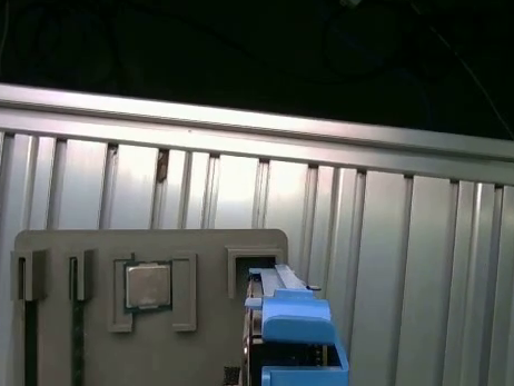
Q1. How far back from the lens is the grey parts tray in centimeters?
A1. Approx. 33.3 centimetres

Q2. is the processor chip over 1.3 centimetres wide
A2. Yes

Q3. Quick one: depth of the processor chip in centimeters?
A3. Approx. 32.8 centimetres

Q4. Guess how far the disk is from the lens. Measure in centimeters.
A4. Approx. 11.0 centimetres

